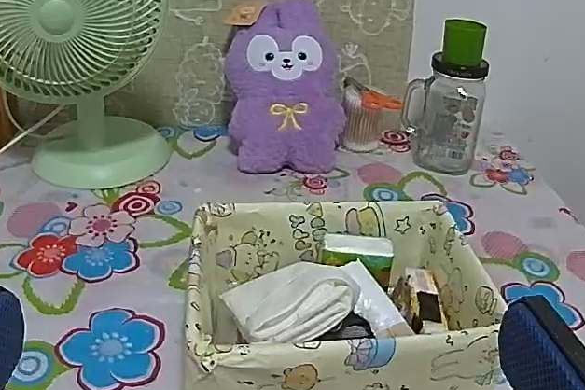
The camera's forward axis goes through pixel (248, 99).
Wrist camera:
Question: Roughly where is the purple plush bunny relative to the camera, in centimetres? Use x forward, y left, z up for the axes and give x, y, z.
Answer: (67.9, -3.0, 3.4)

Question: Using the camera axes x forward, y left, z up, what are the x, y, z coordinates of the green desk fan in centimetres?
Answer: (52.8, 18.4, 8.8)

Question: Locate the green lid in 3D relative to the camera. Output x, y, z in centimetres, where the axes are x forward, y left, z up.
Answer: (65.0, -24.6, 9.8)

